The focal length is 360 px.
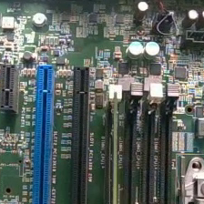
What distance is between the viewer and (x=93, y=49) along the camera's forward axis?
0.217 metres

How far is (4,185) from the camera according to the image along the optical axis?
20.1cm

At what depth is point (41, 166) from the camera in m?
0.196

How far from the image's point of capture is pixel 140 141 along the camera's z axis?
0.207 metres

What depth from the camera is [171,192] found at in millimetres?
203

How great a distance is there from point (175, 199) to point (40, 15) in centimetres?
13.3

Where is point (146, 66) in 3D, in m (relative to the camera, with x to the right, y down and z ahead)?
(0.026, -0.020, 0.217)

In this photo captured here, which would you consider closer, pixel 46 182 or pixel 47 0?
pixel 46 182

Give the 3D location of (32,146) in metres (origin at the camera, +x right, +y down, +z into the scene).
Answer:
(-0.040, 0.026, 0.206)

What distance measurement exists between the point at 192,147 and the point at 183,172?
0.016m

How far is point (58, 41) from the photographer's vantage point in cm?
21.7

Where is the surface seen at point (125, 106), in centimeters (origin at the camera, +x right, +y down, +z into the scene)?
(1.3, 0.3, 20.7)

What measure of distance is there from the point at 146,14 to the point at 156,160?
3.43 inches

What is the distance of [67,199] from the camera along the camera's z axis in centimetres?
20.1

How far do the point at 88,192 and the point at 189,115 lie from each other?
74 millimetres

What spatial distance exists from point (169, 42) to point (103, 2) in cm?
4.6

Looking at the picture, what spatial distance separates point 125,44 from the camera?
21.9 cm

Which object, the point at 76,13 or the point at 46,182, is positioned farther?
the point at 76,13

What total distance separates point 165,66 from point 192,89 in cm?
2.1

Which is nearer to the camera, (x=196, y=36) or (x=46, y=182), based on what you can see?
(x=46, y=182)

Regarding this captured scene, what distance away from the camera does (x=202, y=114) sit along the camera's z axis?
0.213 m
